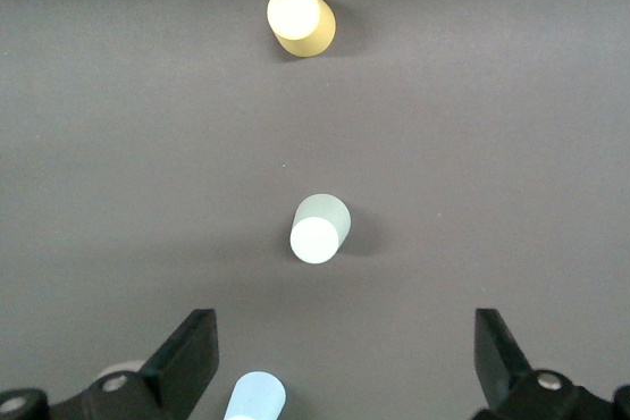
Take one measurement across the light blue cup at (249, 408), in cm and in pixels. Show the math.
Real size ≈ 6.7 cm
Opposite edges: (230, 401), (277, 418)
Size in the image = √((277 − 230)² + (418 − 401)²) = 50 px
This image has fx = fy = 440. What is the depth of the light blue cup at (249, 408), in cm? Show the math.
Depth = focal length × real size ÷ size in the image = 440 × 6.7 ÷ 50 = 59.0 cm
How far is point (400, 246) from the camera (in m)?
0.597
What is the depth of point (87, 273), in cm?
61.1
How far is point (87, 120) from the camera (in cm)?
57.9
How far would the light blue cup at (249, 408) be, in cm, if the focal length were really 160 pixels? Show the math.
Depth = focal length × real size ÷ size in the image = 160 × 6.7 ÷ 50 = 21.4 cm
